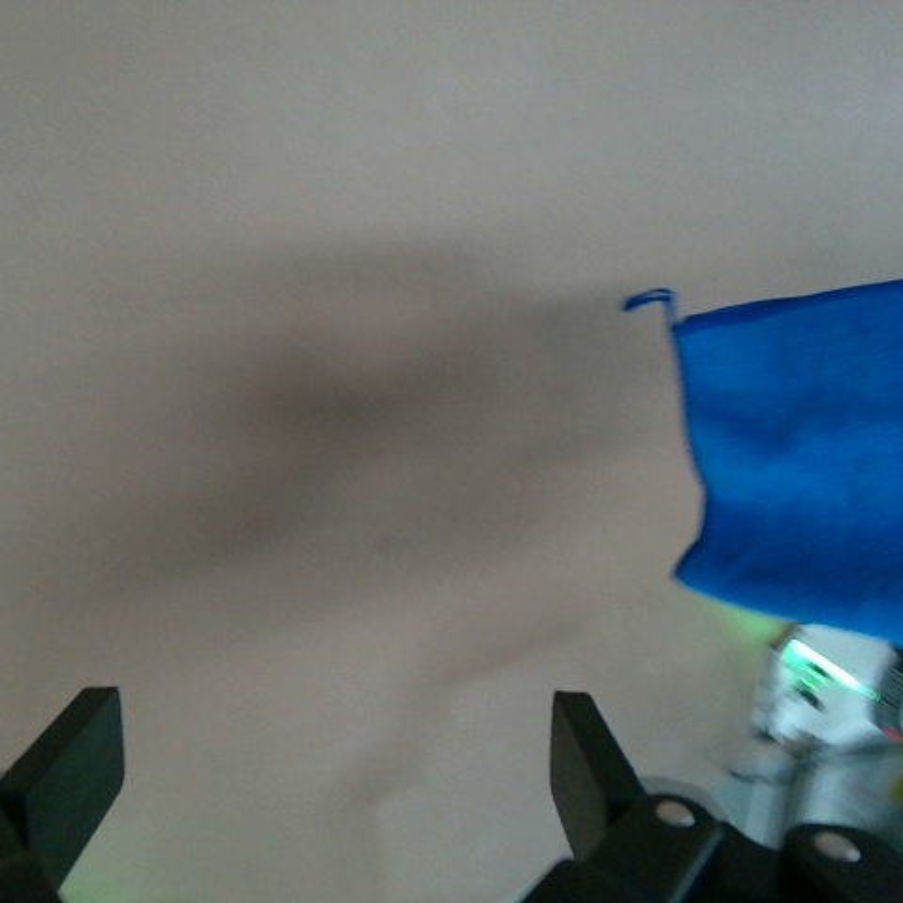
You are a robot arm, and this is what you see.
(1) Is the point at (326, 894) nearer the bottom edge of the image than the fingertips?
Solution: Yes.
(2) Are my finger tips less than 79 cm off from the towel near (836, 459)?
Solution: Yes.
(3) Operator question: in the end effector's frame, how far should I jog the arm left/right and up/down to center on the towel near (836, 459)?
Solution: Right 23.8 cm, then up 4.4 cm.
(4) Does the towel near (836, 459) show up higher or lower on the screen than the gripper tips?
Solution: Higher.
